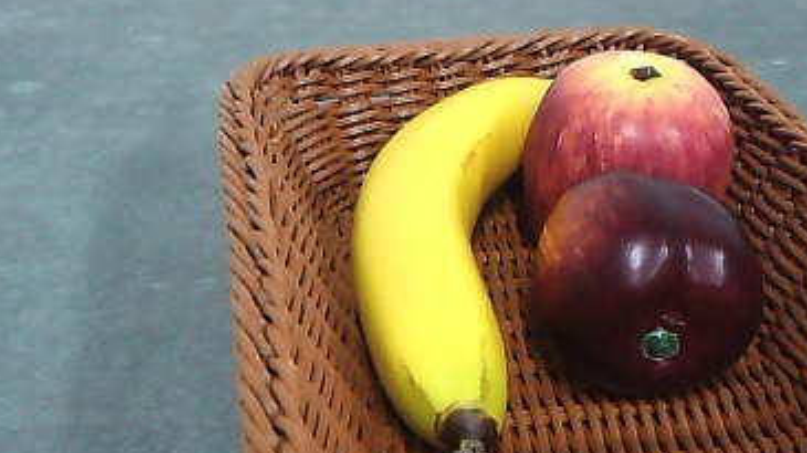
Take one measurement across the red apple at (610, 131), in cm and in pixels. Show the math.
Real size ≈ 6.5 cm
Opposite edges: (527, 144), (728, 115)
Size in the image = sqrt((728 - 527)^2 + (144 - 115)^2) = 203 px
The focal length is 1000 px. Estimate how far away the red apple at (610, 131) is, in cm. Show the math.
Distance = focal length * real size / size in the image = 1000 * 6.5 / 203 = 32.0 cm
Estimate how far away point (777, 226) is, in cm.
32.5
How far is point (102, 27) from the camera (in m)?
0.585
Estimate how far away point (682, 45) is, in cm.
39.3
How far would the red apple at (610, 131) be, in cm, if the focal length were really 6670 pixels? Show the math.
Distance = focal length * real size / size in the image = 6670 * 6.5 / 203 = 213.6 cm
